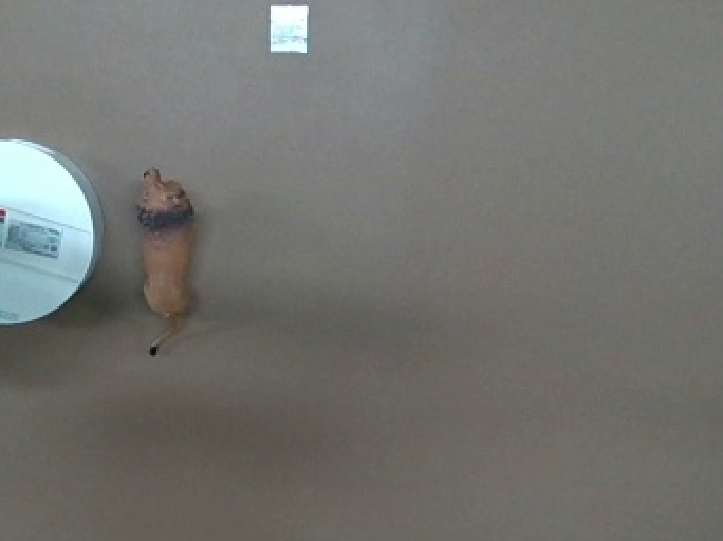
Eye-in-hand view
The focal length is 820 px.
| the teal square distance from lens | no teal square visible |
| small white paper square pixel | (290, 28) |
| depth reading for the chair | chair not found |
